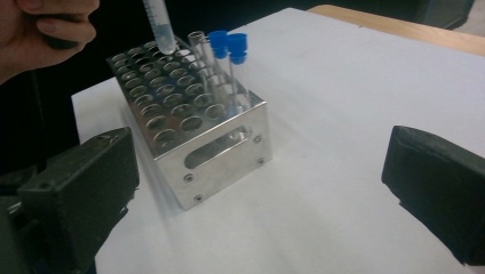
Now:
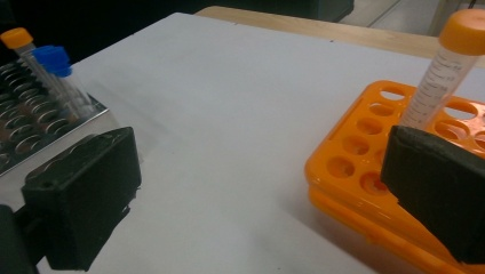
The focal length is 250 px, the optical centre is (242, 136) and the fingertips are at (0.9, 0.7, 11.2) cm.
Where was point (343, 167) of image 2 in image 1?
out of view
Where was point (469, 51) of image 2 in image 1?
out of view
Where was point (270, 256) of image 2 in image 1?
out of view
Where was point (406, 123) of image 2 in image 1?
out of view
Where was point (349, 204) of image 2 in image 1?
out of view
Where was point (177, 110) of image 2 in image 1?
[304, 111]
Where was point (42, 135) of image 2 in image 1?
[204, 118]
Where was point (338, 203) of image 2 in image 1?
out of view
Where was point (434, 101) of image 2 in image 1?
out of view
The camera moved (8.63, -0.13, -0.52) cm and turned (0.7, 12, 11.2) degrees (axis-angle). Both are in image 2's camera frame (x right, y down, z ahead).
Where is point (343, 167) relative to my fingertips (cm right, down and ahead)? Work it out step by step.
Same point in image 1: out of view, so can't triangulate
Estimated depth ≈ 16.6 cm
Right of the camera = (x − centre x) × depth ÷ focal length = (343 − 242) × 16.6 ÷ 250 = 6.7 cm
Down from the camera = (y − centre y) × depth ÷ focal length = (167 − 136) × 16.6 ÷ 250 = 2.1 cm
From the fingertips = (right, down, depth) − fingertips = (6.7, 2.1, 16.6) − (0.9, 0.7, 11.2) = (5.8, 1.4, 5.4) cm
If I closed now, would that point be between the fingertips? no
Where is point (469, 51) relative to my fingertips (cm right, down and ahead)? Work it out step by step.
Same point in image 1: out of view, so can't triangulate
Estimated depth ≈ 10.7 cm
Right of the camera = (x − centre x) × depth ÷ focal length = (469 − 242) × 10.7 ÷ 250 = 9.7 cm
Down from the camera = (y − centre y) × depth ÷ focal length = (51 − 136) × 10.7 ÷ 250 = -3.6 cm
From the fingertips = (right, down, depth) − fingertips = (9.7, -3.6, 10.7) − (0.9, 0.7, 11.2) = (8.8, -4.3, -0.5) cm
If I closed now, would that point be between the fingertips? no
